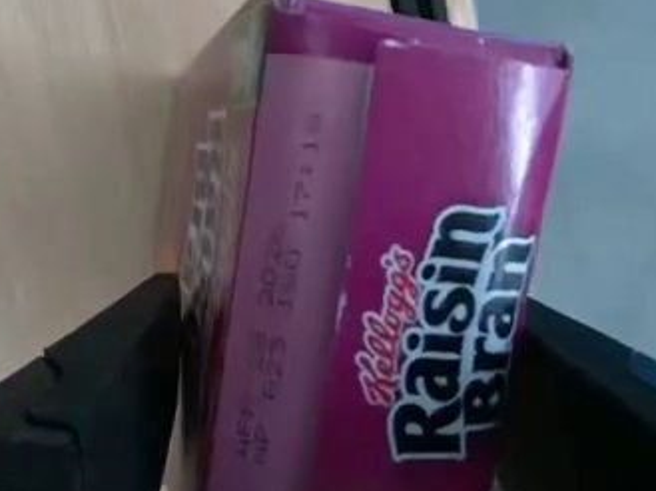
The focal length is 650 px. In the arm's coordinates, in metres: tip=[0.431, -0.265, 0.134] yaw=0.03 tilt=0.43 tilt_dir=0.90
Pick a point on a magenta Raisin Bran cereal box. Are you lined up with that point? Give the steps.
Magenta Raisin Bran cereal box: at (417, 230)
Where the gripper would land: (327, 301)
Offset right in the picture ≈ -0.003 m
Offset up in the picture ≈ 0.015 m
Picture right, in the arm's axes = (cos(yaw), sin(yaw)) = (cos(0.03), sin(0.03)) = (1.000, 0.030)
Picture up, in the arm's axes = (-sin(yaw), cos(yaw)) = (-0.030, 1.000)
Move = offset right × picture right + offset up × picture up = -0.003 × (1.000, 0.030) + 0.015 × (-0.030, 1.000) = (-0.003, 0.015) m
Goal = tip + move = (0.431, -0.265) + (-0.003, 0.015) = (0.428, -0.250) m
Distance to move = √((-0.003)² + 0.015²) = 0.015 m
Lined up (within 0.02 m)? 0.015 < 0.02, so yes
